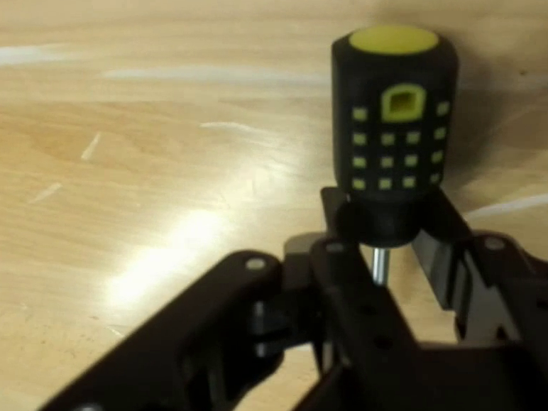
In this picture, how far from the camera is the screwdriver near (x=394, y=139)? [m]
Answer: 0.134
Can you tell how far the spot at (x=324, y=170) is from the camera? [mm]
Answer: 194
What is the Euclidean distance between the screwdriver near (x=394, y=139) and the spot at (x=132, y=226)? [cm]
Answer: 15.2
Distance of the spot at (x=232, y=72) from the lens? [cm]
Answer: 18.5
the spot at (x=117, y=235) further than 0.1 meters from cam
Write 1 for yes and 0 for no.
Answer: 1
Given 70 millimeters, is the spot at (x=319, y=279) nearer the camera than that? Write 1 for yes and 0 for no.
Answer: 0
